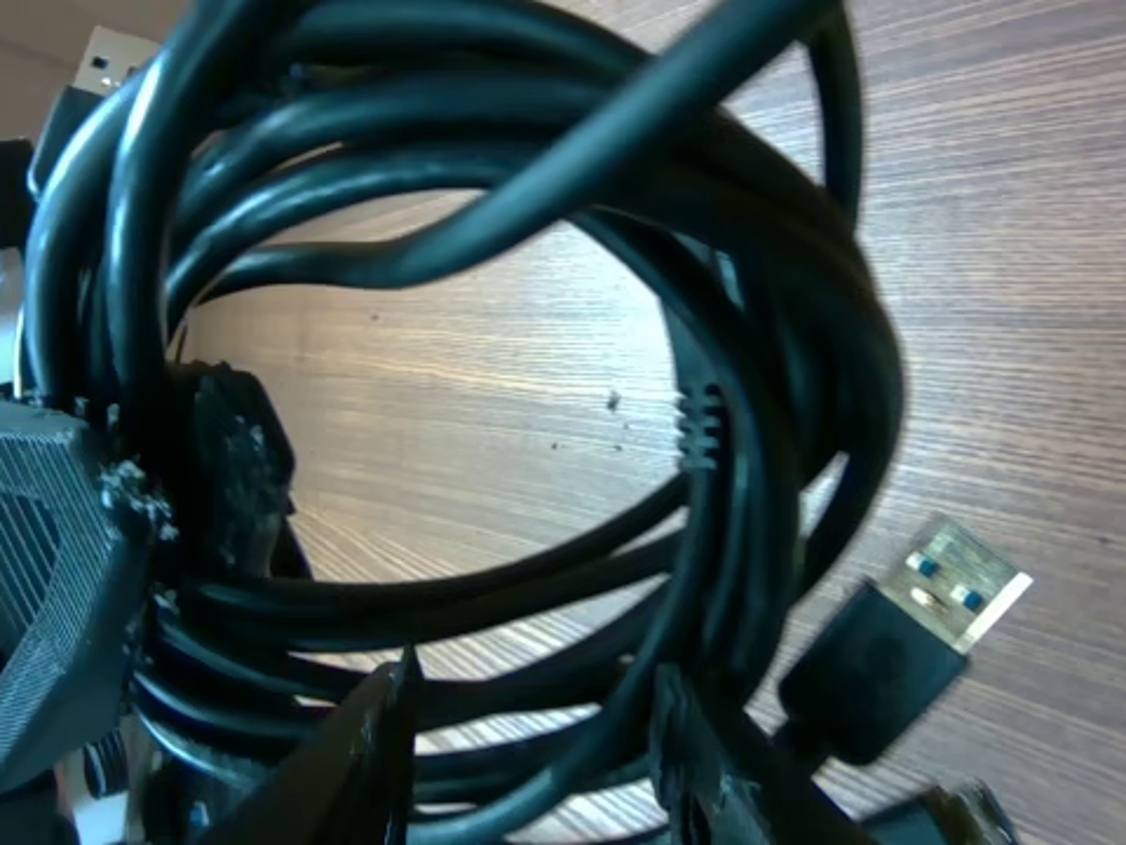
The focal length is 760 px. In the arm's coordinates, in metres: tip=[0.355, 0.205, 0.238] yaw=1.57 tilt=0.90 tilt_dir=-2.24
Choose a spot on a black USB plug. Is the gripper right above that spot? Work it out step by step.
Black USB plug: at (883, 660)
Spot straight below the gripper: (600, 683)
Offset right in the picture ≈ 0.028 m
Offset up in the picture ≈ 0.004 m
Picture right, in the arm's axes = (cos(yaw), sin(yaw)) = (cos(1.57), sin(1.57)) = (0.001, 1.000)
Picture up, in the arm's axes = (-sin(yaw), cos(yaw)) = (-1.000, 0.001)
Move = offset right * picture right + offset up * picture up = 0.028 * (0.001, 1.000) + 0.004 * (-1.000, 0.001) = (-0.004, 0.028) m
New position = tip + move = (0.355, 0.205) + (-0.004, 0.028) = (0.351, 0.233) m
Distance to move = sqrt((-0.004)^2 + 0.028^2) = 0.028 m
Lined up (within 0.02 m)? 0.028 >= 0.02, so no
